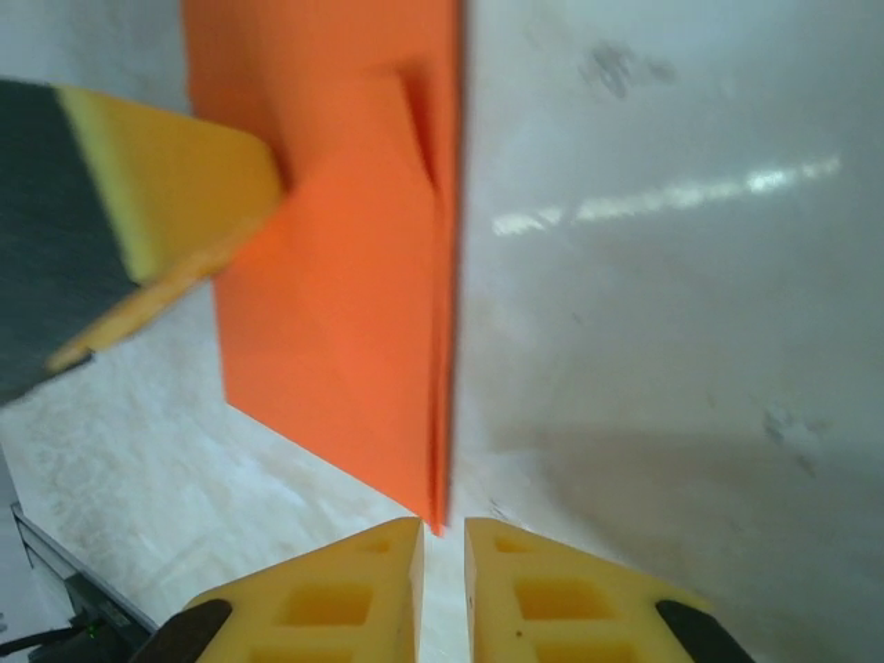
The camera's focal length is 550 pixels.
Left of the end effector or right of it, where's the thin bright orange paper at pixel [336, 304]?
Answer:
left
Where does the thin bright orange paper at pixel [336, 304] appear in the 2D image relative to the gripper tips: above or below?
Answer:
above
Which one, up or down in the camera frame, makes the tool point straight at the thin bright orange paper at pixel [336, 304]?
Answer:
up
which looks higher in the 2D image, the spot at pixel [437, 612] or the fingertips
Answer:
the fingertips
